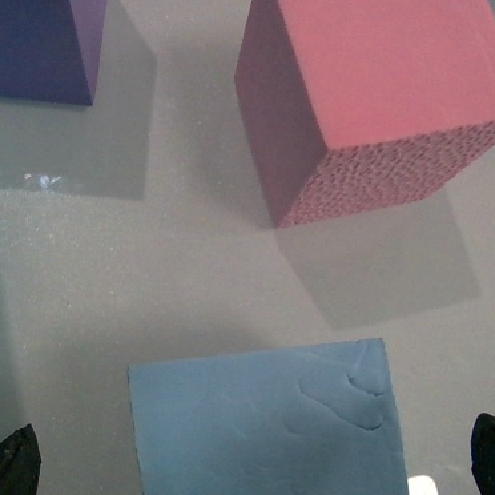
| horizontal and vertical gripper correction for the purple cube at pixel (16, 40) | Left: 2.4 in, then up: 2.4 in. |
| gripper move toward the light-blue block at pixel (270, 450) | Right: 0.3 in, then down: 0.6 in, then forward: 0.3 in. |
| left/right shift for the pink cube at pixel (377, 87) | Right: 1.5 in. |
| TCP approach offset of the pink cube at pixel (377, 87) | 2.8 in. |
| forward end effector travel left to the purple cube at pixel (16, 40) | 4.0 in. |
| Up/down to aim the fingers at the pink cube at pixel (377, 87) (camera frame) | Up. |
